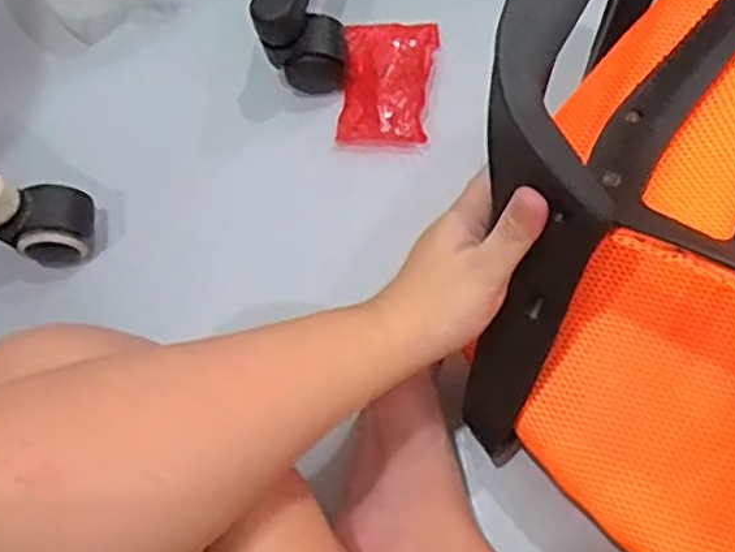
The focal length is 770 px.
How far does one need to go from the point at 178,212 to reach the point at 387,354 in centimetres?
34.0

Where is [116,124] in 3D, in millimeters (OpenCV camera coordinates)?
(-195, -119, 646)

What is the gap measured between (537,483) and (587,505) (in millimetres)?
66

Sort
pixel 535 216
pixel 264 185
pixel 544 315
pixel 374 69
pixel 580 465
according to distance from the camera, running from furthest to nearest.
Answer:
pixel 264 185, pixel 374 69, pixel 580 465, pixel 544 315, pixel 535 216

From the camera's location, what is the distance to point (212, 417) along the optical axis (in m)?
0.304

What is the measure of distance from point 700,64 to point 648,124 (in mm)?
65

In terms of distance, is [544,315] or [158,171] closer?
[544,315]

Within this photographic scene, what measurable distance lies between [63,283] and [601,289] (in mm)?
422

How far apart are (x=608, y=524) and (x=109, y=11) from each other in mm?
562

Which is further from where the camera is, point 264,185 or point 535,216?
point 264,185

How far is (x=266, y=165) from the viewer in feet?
2.187

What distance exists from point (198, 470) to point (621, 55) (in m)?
0.375

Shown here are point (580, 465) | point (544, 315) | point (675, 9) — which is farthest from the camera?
point (675, 9)

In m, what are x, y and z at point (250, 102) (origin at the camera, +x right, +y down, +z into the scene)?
(-0.091, -0.140, 0.648)

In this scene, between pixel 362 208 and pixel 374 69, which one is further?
pixel 362 208

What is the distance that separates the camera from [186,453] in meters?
0.295

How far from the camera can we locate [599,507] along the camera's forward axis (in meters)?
0.446

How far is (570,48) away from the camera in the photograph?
55.7cm

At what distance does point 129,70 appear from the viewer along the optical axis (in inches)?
26.19

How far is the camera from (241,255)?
0.686m

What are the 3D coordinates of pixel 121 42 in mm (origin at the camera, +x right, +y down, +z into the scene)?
(-200, -193, 678)

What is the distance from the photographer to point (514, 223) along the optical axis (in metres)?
0.353

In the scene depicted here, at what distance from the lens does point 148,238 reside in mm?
636
